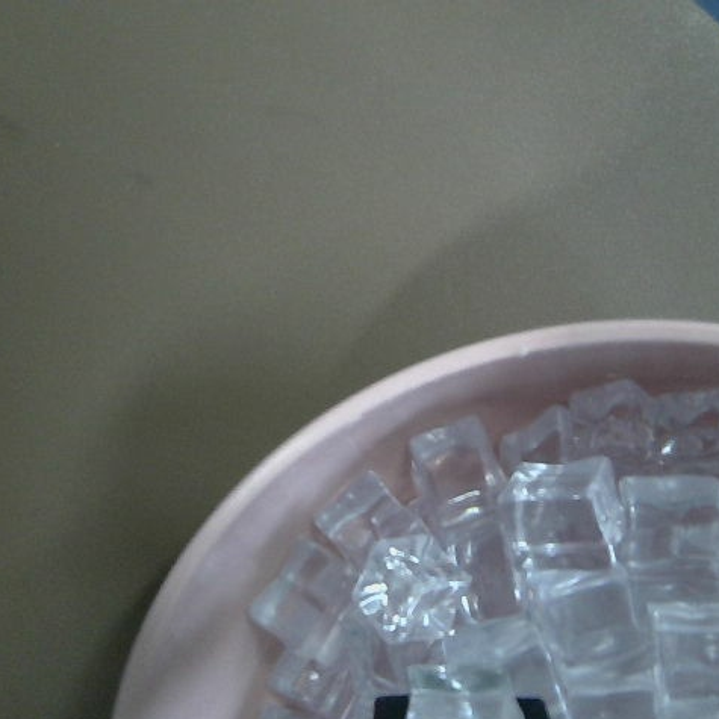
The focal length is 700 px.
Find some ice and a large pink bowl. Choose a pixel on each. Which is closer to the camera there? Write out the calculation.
Ice: pixel (450, 695), depth ≈ 14.1 cm
Large pink bowl: pixel (202, 659), depth ≈ 16.6 cm
Compare the depths: 14.1 < 16.6
Answer: ice
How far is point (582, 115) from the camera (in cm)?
21.0
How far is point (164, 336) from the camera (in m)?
0.23
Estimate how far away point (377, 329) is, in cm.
22.1
